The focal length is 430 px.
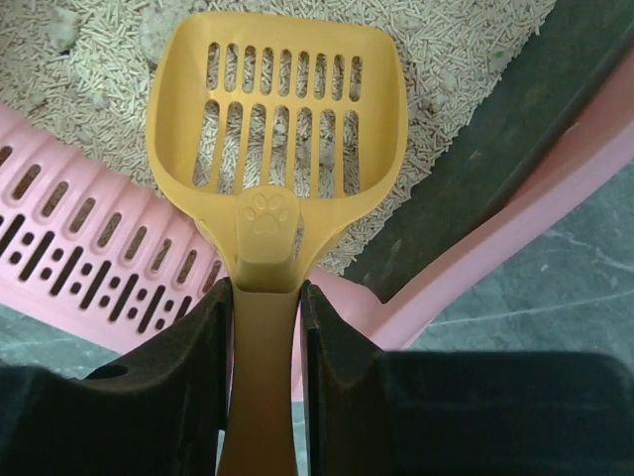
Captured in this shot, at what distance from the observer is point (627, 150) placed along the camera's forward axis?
145 mm

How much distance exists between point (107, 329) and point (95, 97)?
11.0 centimetres

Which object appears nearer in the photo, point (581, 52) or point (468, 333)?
point (581, 52)

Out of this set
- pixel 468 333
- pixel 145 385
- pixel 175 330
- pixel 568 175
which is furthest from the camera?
pixel 468 333

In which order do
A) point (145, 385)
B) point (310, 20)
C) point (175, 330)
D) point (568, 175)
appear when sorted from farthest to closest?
1. point (310, 20)
2. point (568, 175)
3. point (175, 330)
4. point (145, 385)

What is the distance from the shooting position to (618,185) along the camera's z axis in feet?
0.900

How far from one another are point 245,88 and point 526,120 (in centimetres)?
13.0

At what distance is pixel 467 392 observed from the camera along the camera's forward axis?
0.034 meters

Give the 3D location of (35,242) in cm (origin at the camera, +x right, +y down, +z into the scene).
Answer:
(-11.5, 0.2, 16.6)

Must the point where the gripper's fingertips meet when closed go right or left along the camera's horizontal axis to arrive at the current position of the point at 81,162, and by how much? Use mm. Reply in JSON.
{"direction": "left", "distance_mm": 82}

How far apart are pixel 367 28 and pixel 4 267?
189mm

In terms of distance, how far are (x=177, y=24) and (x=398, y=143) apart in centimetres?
11.2

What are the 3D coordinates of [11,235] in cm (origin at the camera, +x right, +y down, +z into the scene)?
(-12.4, -0.1, 16.5)

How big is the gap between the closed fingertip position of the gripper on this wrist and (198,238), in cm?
5.8

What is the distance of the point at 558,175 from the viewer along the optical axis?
0.507 feet

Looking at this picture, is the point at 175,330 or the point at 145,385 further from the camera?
the point at 175,330

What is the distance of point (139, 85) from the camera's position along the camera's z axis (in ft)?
0.658

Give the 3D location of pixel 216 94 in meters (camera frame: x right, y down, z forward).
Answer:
(-0.047, -0.067, 0.197)

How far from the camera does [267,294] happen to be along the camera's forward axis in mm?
132

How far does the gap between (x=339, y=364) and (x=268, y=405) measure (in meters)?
0.054

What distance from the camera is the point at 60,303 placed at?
6.92 inches

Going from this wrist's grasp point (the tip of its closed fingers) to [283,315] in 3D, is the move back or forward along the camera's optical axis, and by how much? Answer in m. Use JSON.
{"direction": "back", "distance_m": 0.019}

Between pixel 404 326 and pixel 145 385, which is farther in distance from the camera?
pixel 404 326

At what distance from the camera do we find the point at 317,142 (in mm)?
196

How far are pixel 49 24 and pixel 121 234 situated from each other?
0.102m

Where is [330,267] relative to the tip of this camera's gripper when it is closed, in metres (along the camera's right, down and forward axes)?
(0.023, -0.001, 0.109)

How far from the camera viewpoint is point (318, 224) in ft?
0.483
